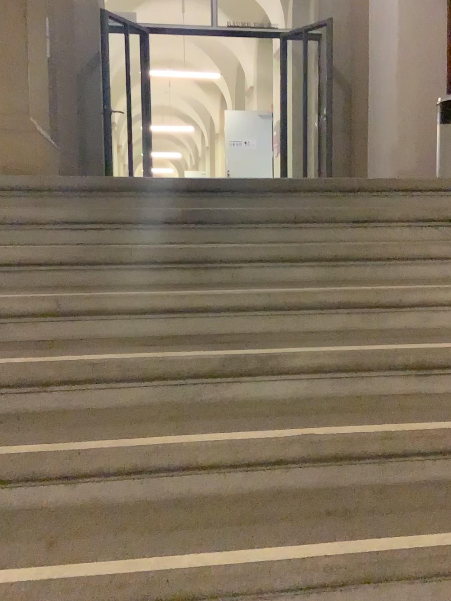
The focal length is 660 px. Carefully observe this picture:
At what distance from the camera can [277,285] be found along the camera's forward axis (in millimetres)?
2506

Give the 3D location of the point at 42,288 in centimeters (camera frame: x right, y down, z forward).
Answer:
(-66, -4, 244)

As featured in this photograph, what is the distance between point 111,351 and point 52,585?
33.9 inches

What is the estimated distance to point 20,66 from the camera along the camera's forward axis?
10.8ft

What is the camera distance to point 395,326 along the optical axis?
7.48ft

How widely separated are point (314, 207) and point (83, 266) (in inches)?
42.3

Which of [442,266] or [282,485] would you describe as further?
[442,266]

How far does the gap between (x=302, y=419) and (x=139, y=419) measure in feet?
1.47

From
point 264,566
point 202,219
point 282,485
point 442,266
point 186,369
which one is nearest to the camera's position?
point 264,566

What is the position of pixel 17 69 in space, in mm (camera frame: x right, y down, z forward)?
(-1029, -1142, 3267)

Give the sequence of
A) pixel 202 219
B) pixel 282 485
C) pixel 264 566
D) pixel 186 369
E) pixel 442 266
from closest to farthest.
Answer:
pixel 264 566 → pixel 282 485 → pixel 186 369 → pixel 442 266 → pixel 202 219

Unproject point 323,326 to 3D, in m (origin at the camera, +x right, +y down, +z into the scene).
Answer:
(0.34, 0.09, 2.29)

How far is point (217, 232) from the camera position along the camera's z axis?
9.36 feet

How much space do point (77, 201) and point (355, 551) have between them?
1997mm

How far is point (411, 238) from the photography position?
9.43 feet

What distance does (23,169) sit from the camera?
3.23 metres

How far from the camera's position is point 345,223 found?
299 cm

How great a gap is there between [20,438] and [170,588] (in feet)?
1.91

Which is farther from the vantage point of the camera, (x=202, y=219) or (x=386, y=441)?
(x=202, y=219)

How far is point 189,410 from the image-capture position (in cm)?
191

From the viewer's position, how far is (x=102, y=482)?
1.69 meters

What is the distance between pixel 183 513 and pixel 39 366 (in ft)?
2.24
